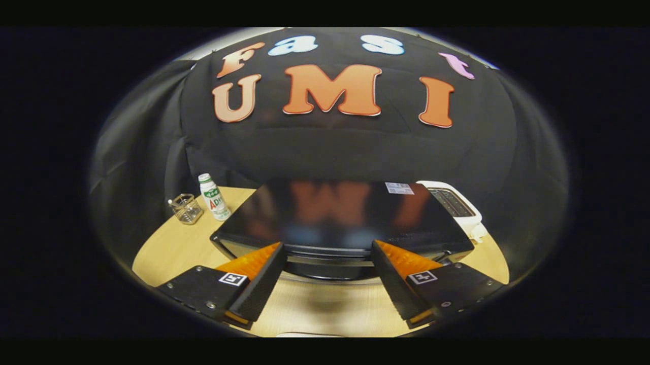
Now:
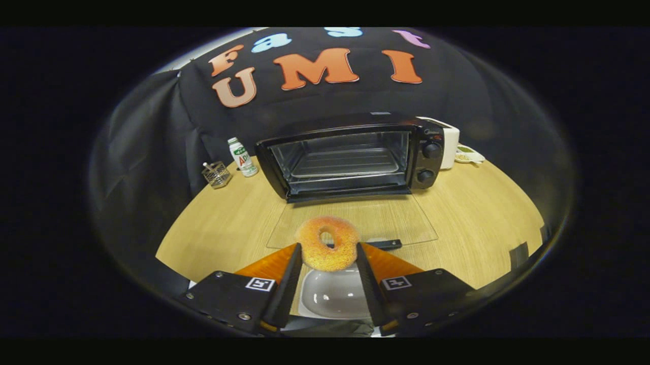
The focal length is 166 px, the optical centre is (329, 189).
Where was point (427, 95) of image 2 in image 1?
[450, 144]
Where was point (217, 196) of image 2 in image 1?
[184, 234]
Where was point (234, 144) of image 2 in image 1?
[206, 184]
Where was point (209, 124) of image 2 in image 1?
[198, 135]
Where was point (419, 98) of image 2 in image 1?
[440, 148]
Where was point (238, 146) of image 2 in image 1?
[210, 187]
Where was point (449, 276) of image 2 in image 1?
on the gripper
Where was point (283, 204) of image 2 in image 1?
hidden
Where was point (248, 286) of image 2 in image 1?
on the gripper
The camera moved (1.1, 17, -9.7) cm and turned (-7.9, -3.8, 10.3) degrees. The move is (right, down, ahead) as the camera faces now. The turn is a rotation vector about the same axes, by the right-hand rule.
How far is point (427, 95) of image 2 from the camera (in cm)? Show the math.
In image 1: (450, 144)
Lens distortion: too large to triangulate
Depth by eye ~ 62.1 cm
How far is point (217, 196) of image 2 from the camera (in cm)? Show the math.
In image 1: (184, 234)
Lens distortion: too large to triangulate
Depth by eye ~ 51.6 cm
